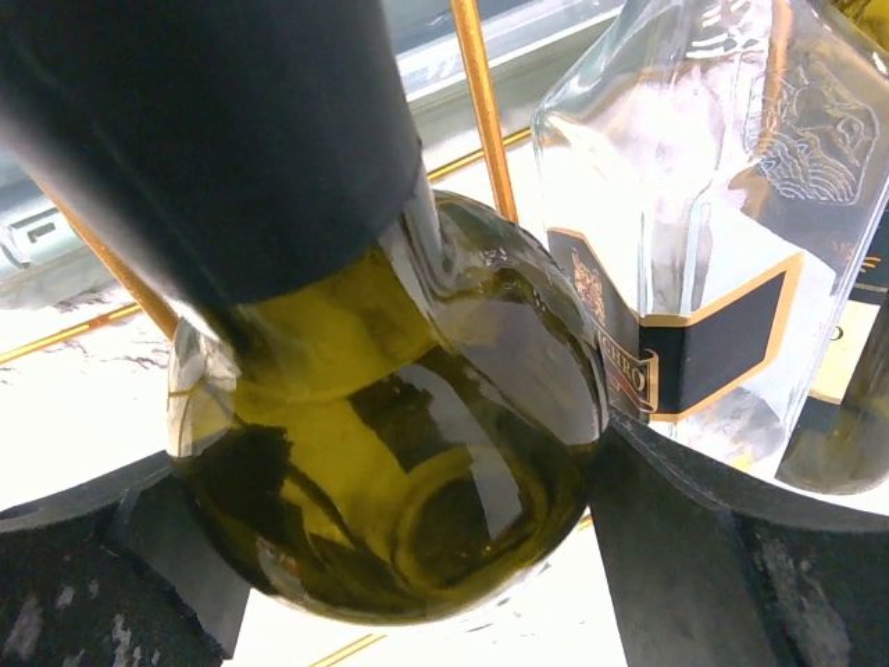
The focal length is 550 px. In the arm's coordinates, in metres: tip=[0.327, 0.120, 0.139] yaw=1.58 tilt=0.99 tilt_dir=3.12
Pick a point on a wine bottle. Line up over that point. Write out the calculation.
Wine bottle: pixel (386, 402)
Spot straight below the gripper: (427, 408)
Error right in the picture ≈ -0.006 m
Error up in the picture ≈ 0.002 m
Picture right, in the arm's axes = (cos(yaw), sin(yaw)) = (cos(1.58), sin(1.58)) = (-0.009, 1.000)
Picture up, in the arm's axes = (-sin(yaw), cos(yaw)) = (-1.000, -0.009)
Move = error right * picture right + error up * picture up = -0.006 * (-0.009, 1.000) + 0.002 * (-1.000, -0.009) = (-0.002, -0.006) m
Goal = tip + move = (0.327, 0.120) + (-0.002, -0.006) = (0.325, 0.114) m
Length of the move = sqrt((-0.002)^2 + (-0.006)^2) = 0.006 m
Lined up to begin with (within 0.02 m)? 0.006 < 0.02, so yes
